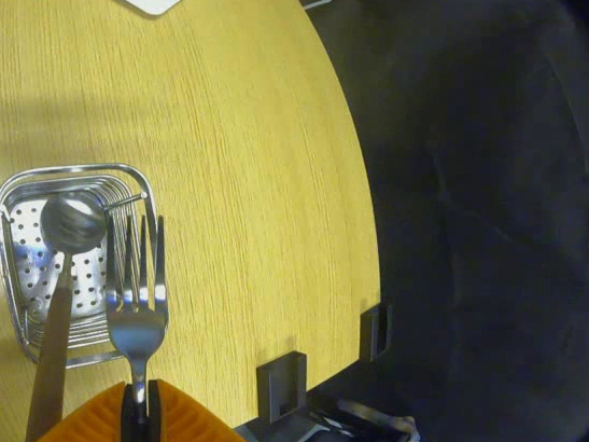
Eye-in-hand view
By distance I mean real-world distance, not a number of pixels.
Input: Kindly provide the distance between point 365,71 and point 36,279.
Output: 29.0 in.
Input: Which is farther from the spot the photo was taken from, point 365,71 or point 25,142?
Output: Point 365,71.
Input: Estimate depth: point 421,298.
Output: 30.8 in.
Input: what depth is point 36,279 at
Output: 7.5 in.
